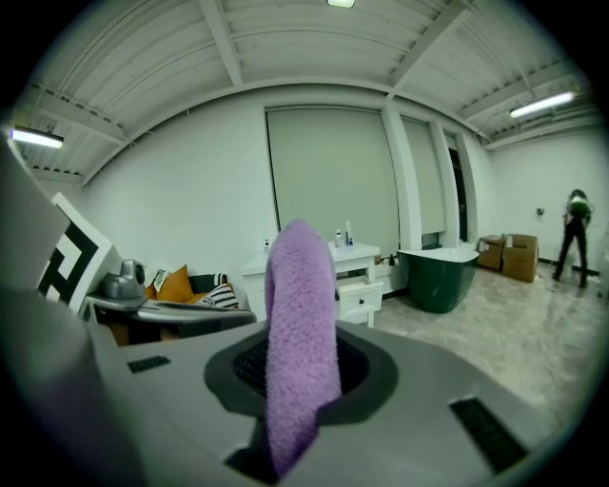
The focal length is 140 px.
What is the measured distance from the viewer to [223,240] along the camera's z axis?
52.87 inches

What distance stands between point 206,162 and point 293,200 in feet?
3.433

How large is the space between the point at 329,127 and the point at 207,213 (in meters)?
1.704

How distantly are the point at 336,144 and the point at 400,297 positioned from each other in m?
2.035

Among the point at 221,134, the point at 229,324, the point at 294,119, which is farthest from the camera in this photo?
the point at 294,119

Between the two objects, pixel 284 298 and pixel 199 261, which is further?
pixel 199 261

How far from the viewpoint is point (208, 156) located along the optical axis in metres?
1.220

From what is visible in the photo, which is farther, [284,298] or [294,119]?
[294,119]

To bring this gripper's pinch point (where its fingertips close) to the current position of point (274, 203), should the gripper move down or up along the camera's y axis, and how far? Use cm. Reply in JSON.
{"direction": "up", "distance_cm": 49.8}

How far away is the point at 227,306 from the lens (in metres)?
1.116

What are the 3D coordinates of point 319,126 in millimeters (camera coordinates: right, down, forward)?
(151, -1422, 1429)

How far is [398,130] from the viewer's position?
1.366 meters

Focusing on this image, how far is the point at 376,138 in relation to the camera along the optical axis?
151.7 cm

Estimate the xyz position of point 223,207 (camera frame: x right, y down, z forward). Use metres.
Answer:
(-0.840, -0.381, 1.304)

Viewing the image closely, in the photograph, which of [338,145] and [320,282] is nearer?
[320,282]

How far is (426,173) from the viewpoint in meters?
1.639

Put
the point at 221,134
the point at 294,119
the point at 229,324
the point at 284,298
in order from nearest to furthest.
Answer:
the point at 284,298
the point at 229,324
the point at 221,134
the point at 294,119

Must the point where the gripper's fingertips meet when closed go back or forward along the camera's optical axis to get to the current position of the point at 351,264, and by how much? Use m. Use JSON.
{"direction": "forward", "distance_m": 0.901}

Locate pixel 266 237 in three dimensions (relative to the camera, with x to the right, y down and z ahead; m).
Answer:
(-0.388, -0.081, 1.374)

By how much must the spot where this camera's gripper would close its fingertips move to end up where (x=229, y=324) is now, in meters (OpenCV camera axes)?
(-0.056, 0.012, -0.005)

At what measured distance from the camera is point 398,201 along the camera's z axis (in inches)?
65.24

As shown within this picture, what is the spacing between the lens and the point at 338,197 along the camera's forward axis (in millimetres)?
1581

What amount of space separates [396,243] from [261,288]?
175.7 cm

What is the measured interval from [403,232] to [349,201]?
0.839 meters

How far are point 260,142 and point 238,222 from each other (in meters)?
0.860

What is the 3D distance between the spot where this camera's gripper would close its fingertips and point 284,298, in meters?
0.036

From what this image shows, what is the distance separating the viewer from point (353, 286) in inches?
40.93
